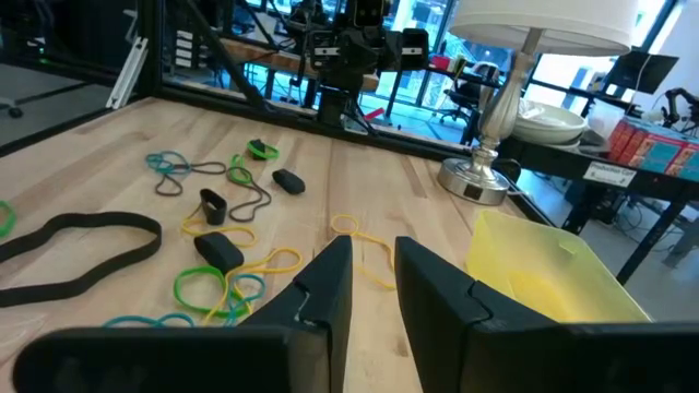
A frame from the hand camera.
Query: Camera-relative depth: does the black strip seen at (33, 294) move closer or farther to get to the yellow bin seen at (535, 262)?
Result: Farther.
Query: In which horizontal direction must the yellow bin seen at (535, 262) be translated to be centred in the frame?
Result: Left.
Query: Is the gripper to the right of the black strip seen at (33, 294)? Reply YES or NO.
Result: YES.
